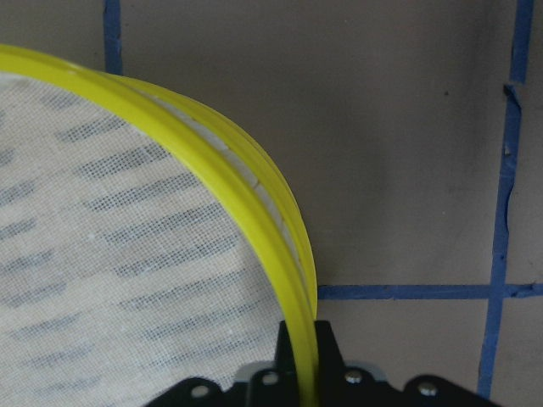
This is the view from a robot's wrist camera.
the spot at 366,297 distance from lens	257 mm.
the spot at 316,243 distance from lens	250 mm.
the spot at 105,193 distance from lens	149 mm.
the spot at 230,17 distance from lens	227 mm.
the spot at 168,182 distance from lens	147 mm.
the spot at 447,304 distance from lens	259 mm.
